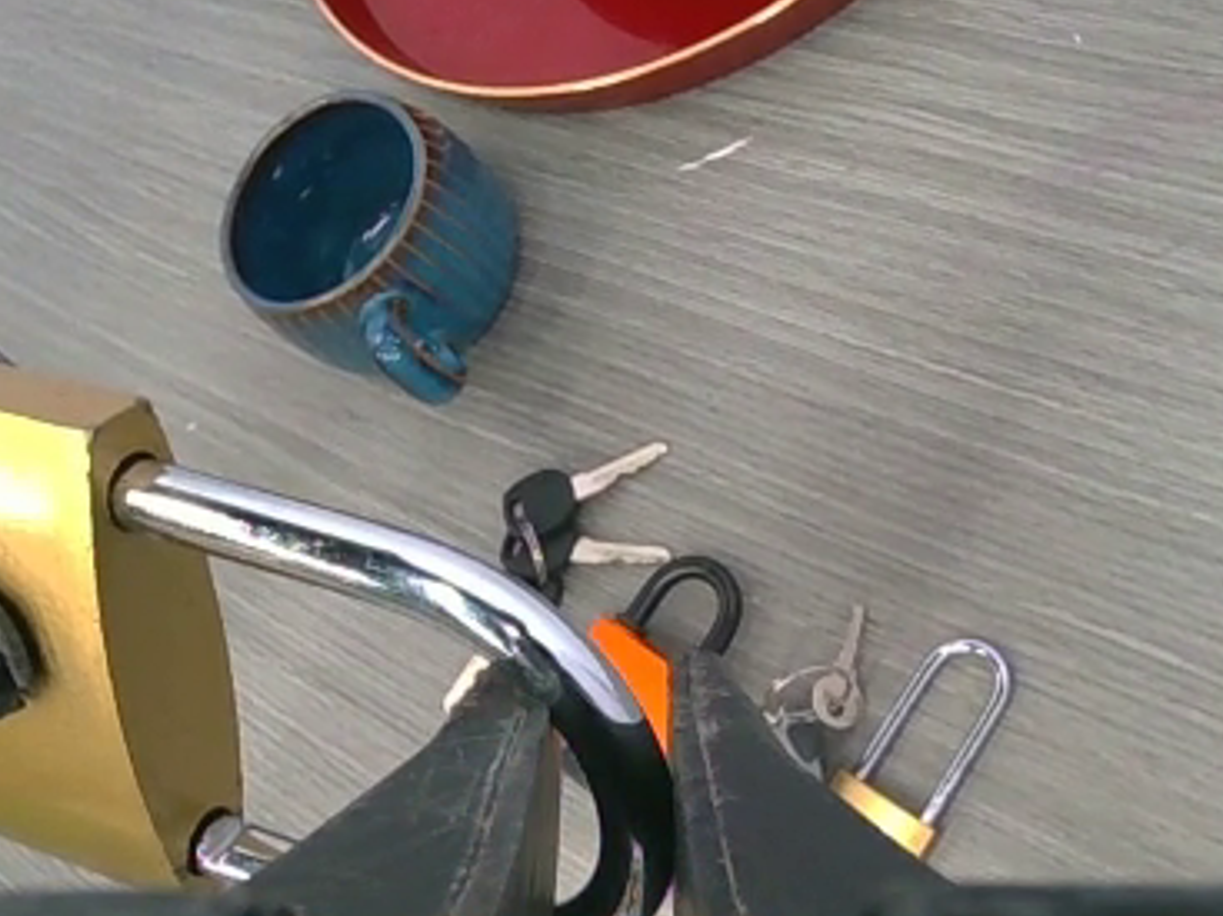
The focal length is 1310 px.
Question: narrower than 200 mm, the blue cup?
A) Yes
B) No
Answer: A) Yes

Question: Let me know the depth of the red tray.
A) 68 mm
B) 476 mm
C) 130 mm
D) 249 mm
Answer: B) 476 mm

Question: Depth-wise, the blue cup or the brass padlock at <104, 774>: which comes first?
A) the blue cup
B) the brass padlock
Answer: B) the brass padlock

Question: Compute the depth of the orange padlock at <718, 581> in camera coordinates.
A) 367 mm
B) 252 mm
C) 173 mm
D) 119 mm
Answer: A) 367 mm

